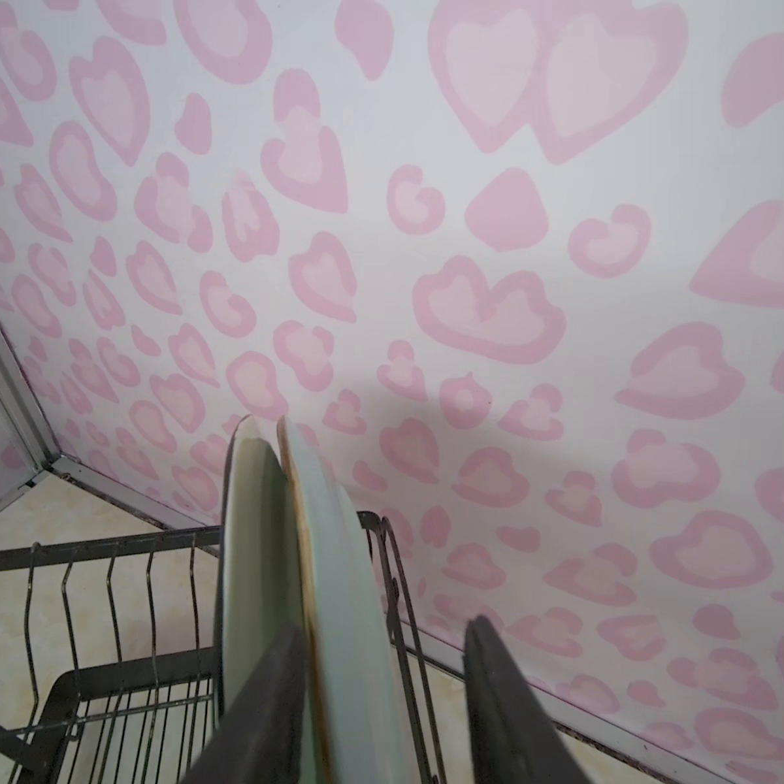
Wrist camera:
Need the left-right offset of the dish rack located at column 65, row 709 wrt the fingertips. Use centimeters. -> 27.0 cm left
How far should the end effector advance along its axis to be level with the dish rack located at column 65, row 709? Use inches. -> 6.2 in
